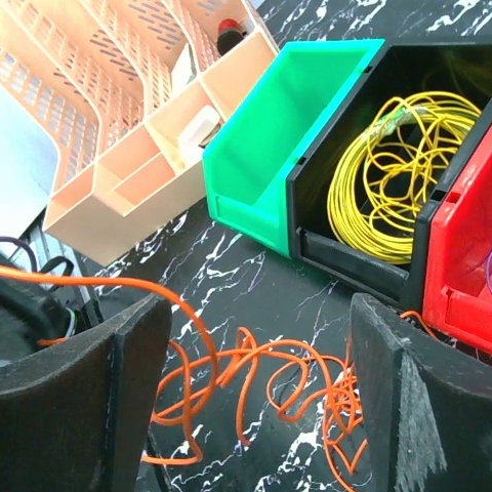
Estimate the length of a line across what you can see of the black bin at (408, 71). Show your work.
Real span: about 18.2 cm
Edges: (338, 278), (448, 38)
Span in pixels = sqrt((448 - 338)^2 + (278 - 38)^2) = 264 px
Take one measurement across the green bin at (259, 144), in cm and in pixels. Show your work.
Real span: about 18.3 cm
Edges: (235, 229), (318, 41)
Span in pixels = sqrt((318 - 235)^2 + (229 - 41)^2) = 206 px
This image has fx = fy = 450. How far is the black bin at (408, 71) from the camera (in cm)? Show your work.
Distance from the camera = focal length * real span / span in pixels = 450 * 18.2 / 264 = 31.0 cm
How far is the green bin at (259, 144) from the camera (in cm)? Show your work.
Distance from the camera = focal length * real span / span in pixels = 450 * 18.3 / 206 = 40.0 cm
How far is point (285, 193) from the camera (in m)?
0.326
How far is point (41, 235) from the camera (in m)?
0.740
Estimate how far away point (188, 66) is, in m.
0.616
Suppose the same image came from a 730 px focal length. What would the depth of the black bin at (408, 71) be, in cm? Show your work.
Distance from the camera = focal length * real span / span in pixels = 730 * 18.2 / 264 = 50.3 cm
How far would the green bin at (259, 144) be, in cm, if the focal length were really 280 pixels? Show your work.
Distance from the camera = focal length * real span / span in pixels = 280 * 18.3 / 206 = 24.9 cm
